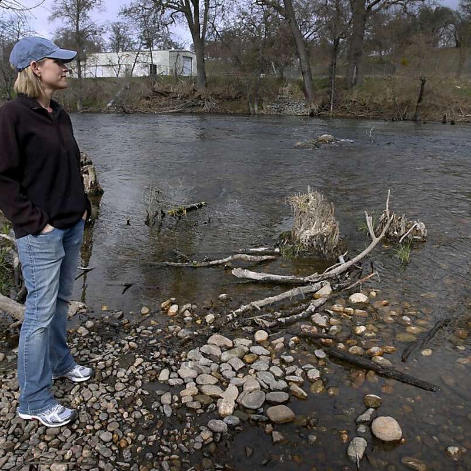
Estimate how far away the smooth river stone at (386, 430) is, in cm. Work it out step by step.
Opposite edges: (370, 429), (401, 429)
True size ≈ 23.4 cm
Apparent size = 401 - 370 = 31 px
Focal length ≈ 450 px
Depth = focal length * true size / apparent size = 450 * 23.4 / 31 = 339.7 cm
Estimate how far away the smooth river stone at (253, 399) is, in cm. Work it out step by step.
Opposite edges: (237, 399), (265, 399)
True size ≈ 23.4 cm
Apparent size = 265 - 237 = 28 px
Depth = focal length * true size / apparent size = 450 * 23.4 / 28 = 376.1 cm
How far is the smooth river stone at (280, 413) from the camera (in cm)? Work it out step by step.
Opposite edges: (266, 414), (295, 414)
True size ≈ 22.9 cm
Apparent size = 295 - 266 = 29 px
Depth = focal length * true size / apparent size = 450 * 22.9 / 29 = 355.3 cm
